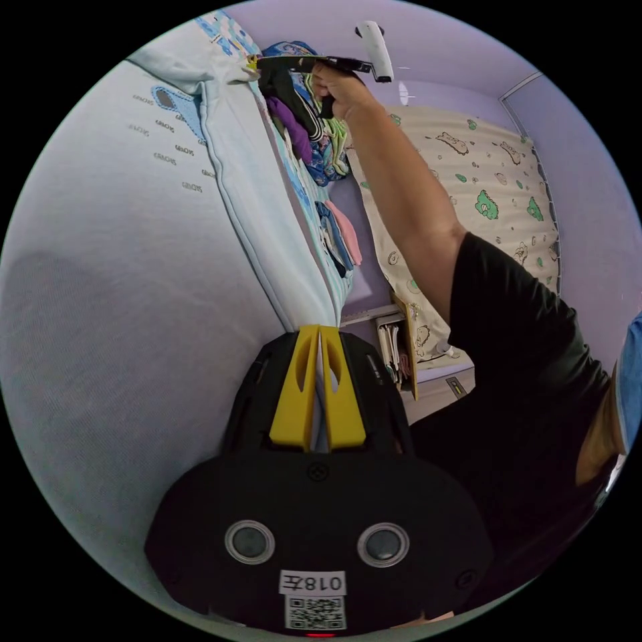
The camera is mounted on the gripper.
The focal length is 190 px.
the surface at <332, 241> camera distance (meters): 0.88
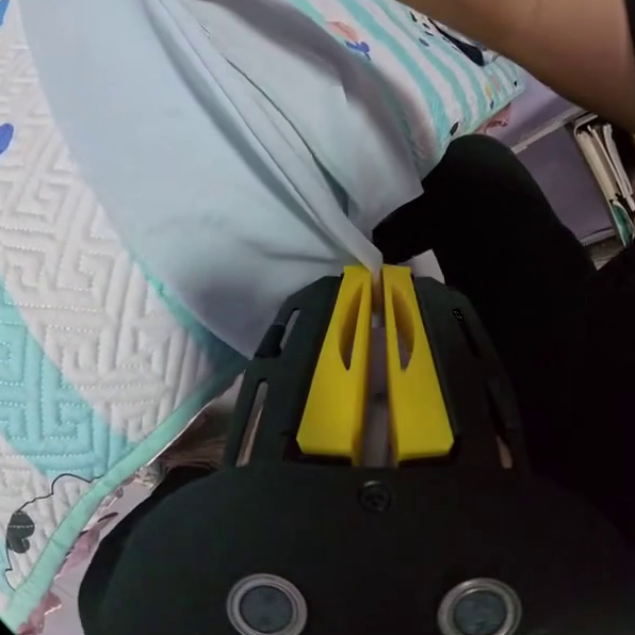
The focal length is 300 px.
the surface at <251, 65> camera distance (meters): 0.24
